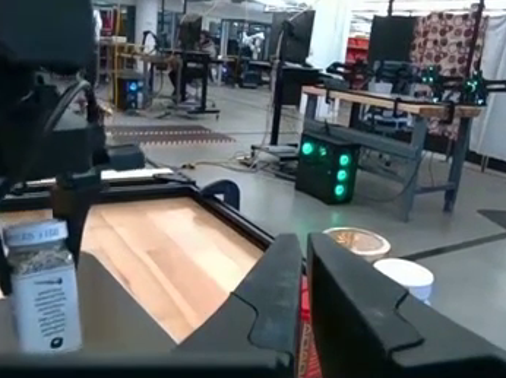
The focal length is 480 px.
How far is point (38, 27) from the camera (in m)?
0.261
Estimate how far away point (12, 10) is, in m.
0.252
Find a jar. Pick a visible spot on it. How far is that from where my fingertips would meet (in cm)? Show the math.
Where the fingertips would meet: at (297, 262), depth ≈ 10.9 cm
Jar: at (48, 307), depth ≈ 33.7 cm
Ahead = object depth − fingertip depth = 33.7 − 10.9 = 22.8 cm
Right of the fingertips ≈ -15.4 cm
Down from the fingertips ≈ 7.1 cm
Total distance = √(ahead² + right² + down²) = √(22.8² + (-15.4)² + 7.1²) = 28.4 cm
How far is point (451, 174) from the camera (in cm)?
406.7
